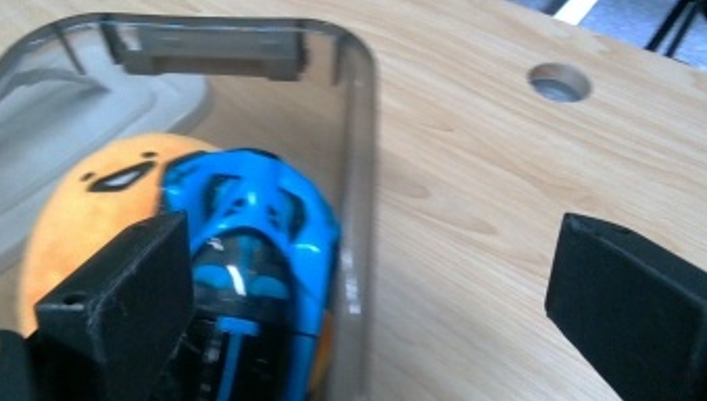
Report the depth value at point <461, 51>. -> About 40.8 cm.
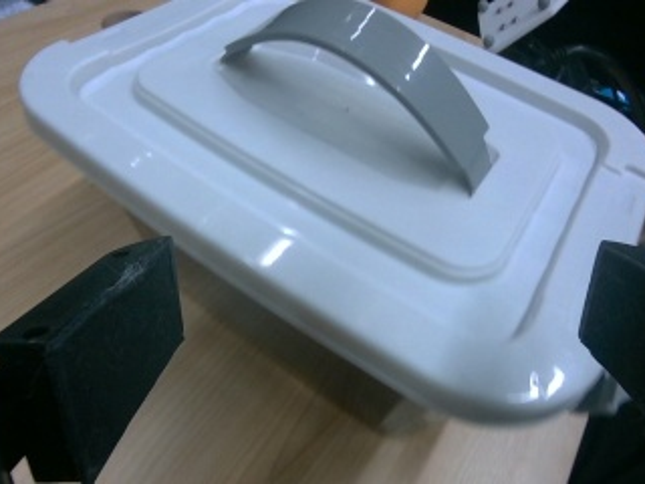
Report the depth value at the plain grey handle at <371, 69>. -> About 14.3 cm.
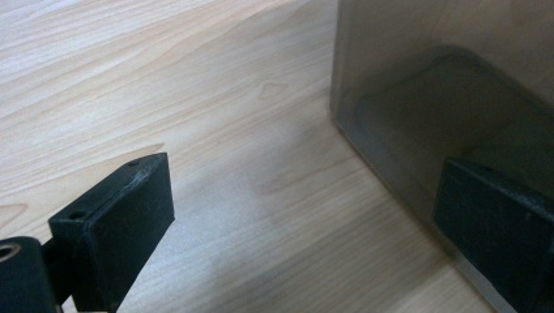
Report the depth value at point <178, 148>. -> About 15.9 cm.
